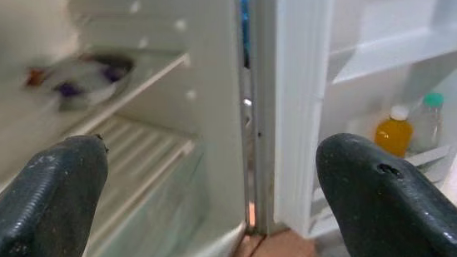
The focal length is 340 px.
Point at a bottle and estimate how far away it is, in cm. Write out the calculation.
Location: (394, 130)
Edges: (380, 124), (411, 135)
Size in pixels = sqrt((411 - 380)^2 + (135 - 124)^2) = 33 px
Physical size: about 6.4 cm
Distance = focal length * physical size / size in pixels = 340 * 6.4 / 33 = 65.9 cm
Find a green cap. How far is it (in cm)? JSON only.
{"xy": [434, 99], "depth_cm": 65.7}
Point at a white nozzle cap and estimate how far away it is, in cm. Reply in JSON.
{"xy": [399, 111], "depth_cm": 66.0}
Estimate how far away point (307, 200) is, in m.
0.612
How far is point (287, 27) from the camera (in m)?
0.475
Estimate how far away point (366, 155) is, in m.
0.082
